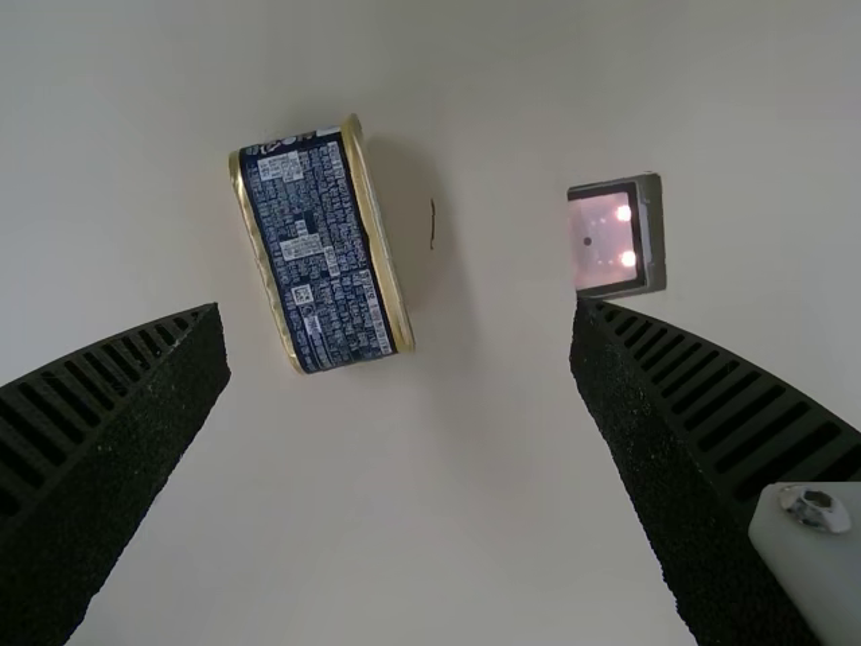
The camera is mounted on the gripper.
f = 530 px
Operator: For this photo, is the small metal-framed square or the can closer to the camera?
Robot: The can.
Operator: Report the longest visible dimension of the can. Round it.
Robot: 9 cm.
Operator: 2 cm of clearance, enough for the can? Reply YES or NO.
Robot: NO.
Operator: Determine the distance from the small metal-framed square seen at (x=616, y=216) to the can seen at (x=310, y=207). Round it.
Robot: 16 cm.
